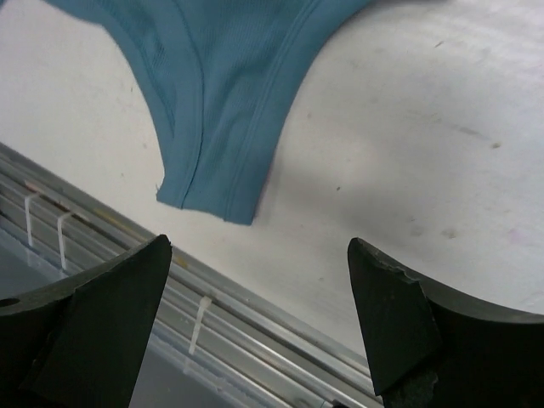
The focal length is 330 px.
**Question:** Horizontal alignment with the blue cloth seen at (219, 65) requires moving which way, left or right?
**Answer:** From what I can see, left.

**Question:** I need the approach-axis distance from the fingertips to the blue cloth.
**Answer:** Approx. 102 mm.

